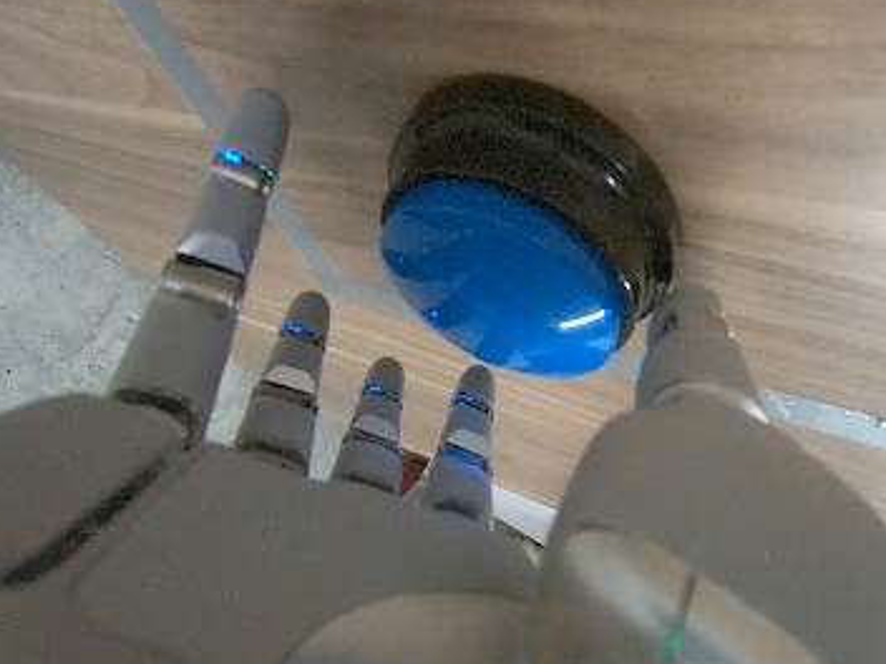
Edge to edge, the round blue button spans 6.6 cm.
